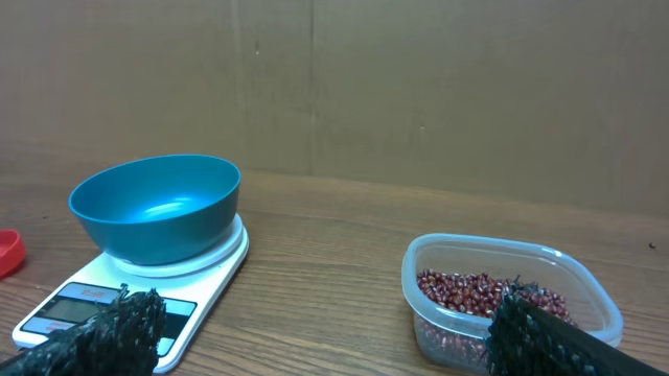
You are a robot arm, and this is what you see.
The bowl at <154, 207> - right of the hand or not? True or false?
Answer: false
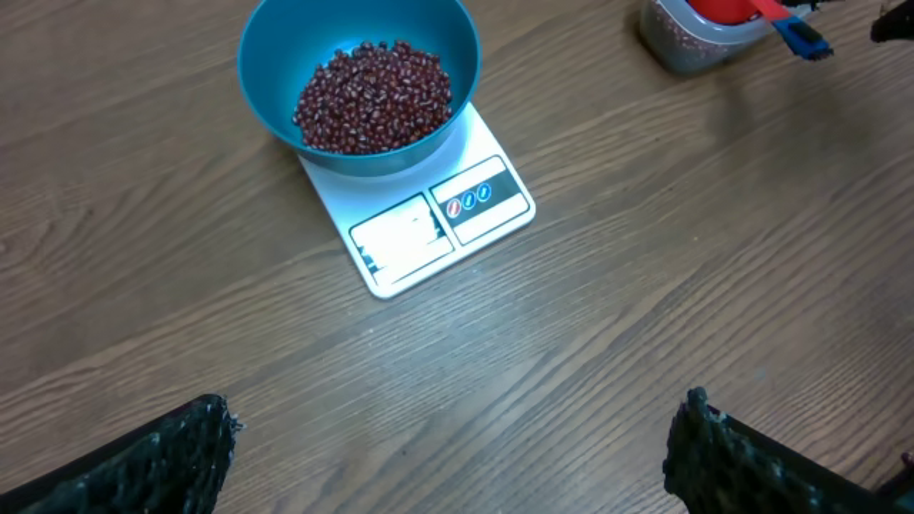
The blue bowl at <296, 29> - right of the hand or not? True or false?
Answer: false
